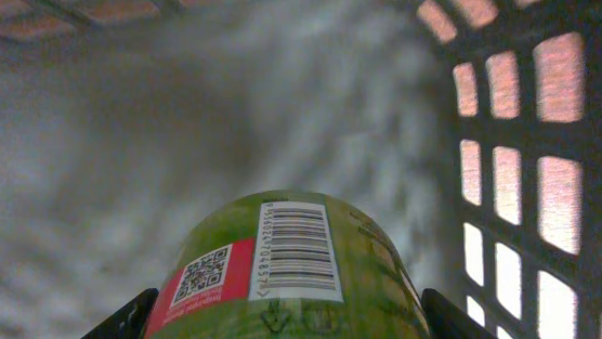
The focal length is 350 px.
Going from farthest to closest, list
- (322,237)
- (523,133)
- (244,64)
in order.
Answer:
(244,64) → (523,133) → (322,237)

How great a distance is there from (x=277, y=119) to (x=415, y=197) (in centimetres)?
7.5

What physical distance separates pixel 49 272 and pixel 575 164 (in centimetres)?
23.6

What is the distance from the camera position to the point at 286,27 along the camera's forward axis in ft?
0.513

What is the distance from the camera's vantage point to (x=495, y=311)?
138 millimetres

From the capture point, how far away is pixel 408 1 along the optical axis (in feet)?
0.456

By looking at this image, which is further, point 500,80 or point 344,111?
point 344,111

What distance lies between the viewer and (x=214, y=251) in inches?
2.87

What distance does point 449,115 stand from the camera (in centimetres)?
15.1

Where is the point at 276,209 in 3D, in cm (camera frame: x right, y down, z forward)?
(-0.6, 0.9, 8.2)

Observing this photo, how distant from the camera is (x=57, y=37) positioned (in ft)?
0.496

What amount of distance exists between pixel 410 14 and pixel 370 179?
0.073 metres

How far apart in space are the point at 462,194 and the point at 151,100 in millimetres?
147

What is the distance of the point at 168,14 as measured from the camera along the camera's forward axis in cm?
15.6

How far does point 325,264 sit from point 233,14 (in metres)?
0.129

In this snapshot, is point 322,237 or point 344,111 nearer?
point 322,237

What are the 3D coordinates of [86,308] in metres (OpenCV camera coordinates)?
(-0.119, 0.077, 0.189)

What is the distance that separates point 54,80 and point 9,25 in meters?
0.027

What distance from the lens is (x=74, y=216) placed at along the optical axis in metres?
0.179

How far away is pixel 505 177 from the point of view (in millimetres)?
120

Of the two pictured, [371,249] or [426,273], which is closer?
[371,249]

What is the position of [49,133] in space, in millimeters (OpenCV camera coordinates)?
(-124, -18, 170)

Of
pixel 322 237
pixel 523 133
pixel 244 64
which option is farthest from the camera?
pixel 244 64
